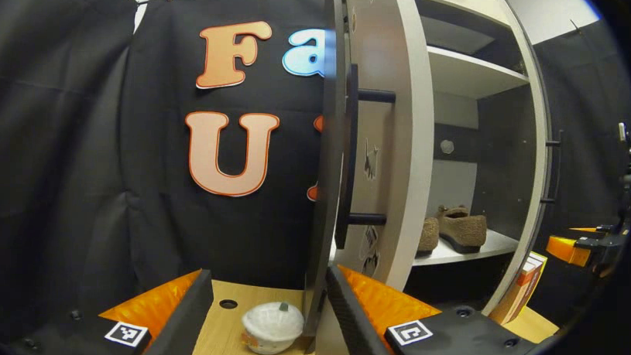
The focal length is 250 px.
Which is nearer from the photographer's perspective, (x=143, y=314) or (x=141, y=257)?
(x=143, y=314)

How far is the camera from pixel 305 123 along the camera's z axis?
2.553 feet

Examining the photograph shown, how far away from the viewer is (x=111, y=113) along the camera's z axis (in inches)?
23.96

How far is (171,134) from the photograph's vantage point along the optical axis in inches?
29.03

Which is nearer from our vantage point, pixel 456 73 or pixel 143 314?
pixel 143 314

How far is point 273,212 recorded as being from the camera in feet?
2.635

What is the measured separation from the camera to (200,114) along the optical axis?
73.1cm

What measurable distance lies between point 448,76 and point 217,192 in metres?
0.787

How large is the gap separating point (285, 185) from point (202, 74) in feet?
1.726

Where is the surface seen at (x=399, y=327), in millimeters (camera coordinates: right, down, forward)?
(37, 67, 78)

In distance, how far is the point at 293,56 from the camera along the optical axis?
0.766 meters

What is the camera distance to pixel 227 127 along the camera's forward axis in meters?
0.754

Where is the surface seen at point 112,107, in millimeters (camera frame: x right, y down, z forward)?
(-695, -274, 614)

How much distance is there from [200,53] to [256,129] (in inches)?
15.68

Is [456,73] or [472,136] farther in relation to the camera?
[472,136]

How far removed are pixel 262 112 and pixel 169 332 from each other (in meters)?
0.774

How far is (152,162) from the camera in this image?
0.716 meters

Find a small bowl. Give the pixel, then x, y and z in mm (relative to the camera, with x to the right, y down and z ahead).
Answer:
(272, 329), at (-76, 391, 457)
